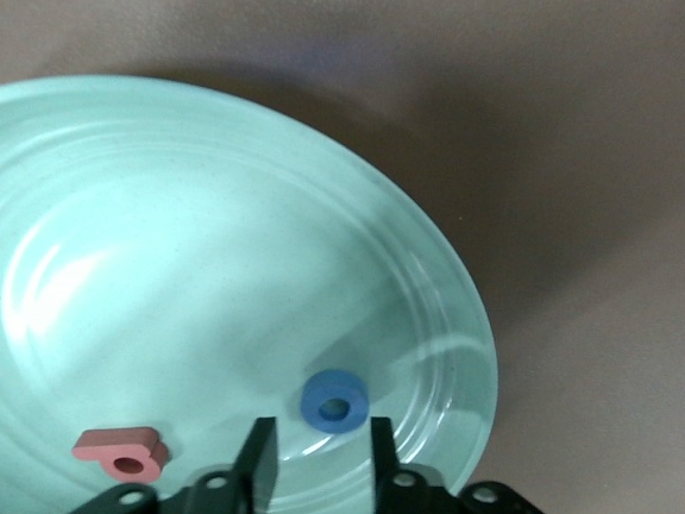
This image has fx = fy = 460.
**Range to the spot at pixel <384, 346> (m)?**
Estimated at 0.154 metres.

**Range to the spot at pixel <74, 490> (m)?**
Estimated at 0.180 metres.

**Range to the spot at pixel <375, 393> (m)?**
Estimated at 0.164 metres.

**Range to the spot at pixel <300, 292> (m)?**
Estimated at 0.147 metres.

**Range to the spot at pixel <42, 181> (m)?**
Estimated at 0.129 metres.

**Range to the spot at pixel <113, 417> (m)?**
Estimated at 0.173 metres.

